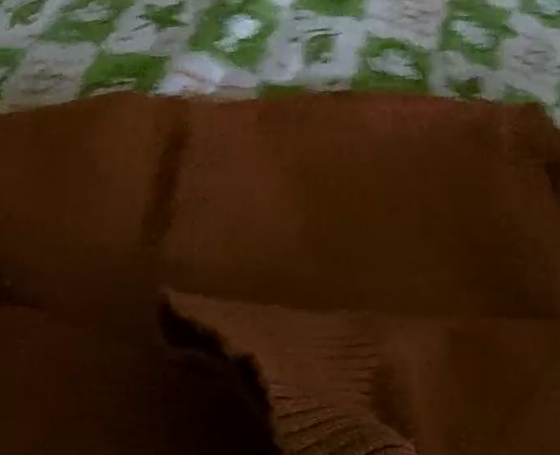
what is distance between pixel <528, 152> and pixel <88, 124>
I need it in metres. Leave out the unit. Answer: 0.19
Please determine how far apart pixel <352, 115> and pixel <58, 55> are. I need it in metres. Leave out the unit. Answer: 0.14
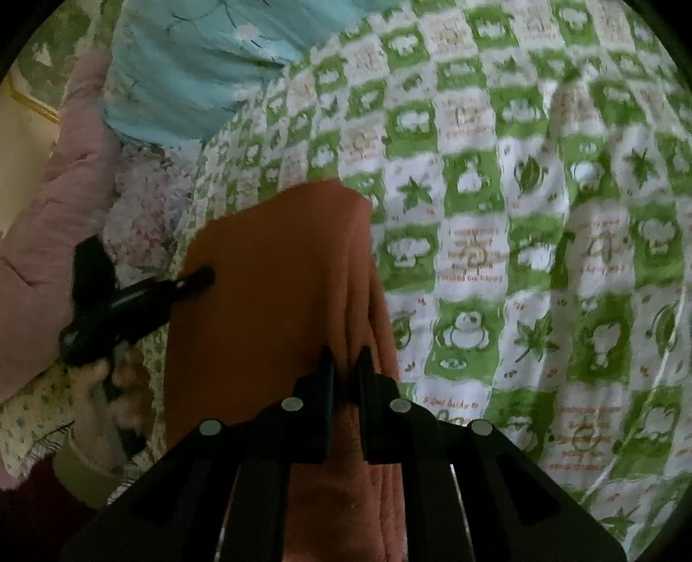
what is distance between pixel <339, 370> and pixel <546, 363>
I need it in metres. Leave out the unit. Answer: 0.10
Please determine how far apart pixel <390, 330> and pixel <261, 97> are. I need it in metres. Leave out the unit. Answer: 0.33
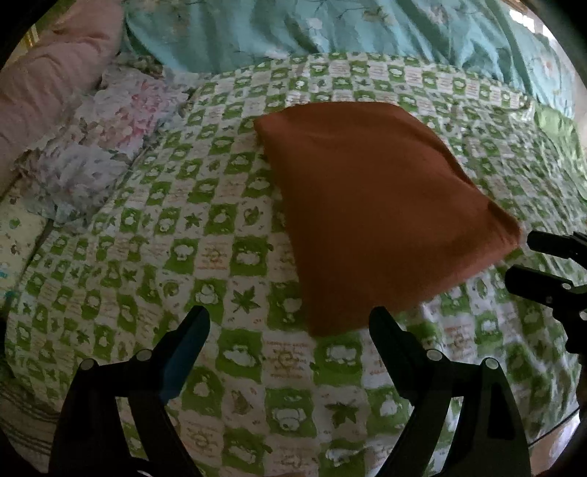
what is distance between pixel <322, 392> and pixel <462, 180>
I need it in metres. Leave out the unit. Answer: 0.26
Please determine how far apart pixel <239, 416> and pixel <194, 269> are. I need it in metres. Leave out the unit. Answer: 0.15
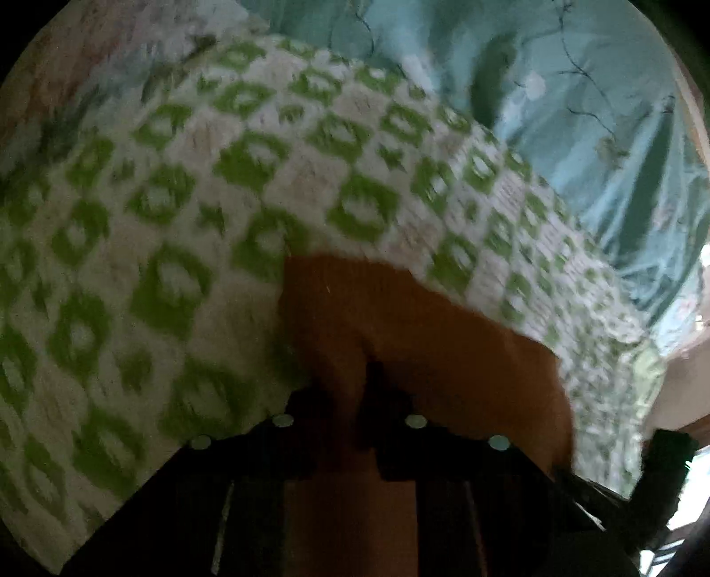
what is distance between pixel <342, 337> and pixel <180, 175>
I need it in metres. Leave out the unit. Answer: 0.14
Please determine how far apart pixel <175, 233> and pixel <258, 374> are. I need it in metres. Leave out the unit. Answer: 0.09
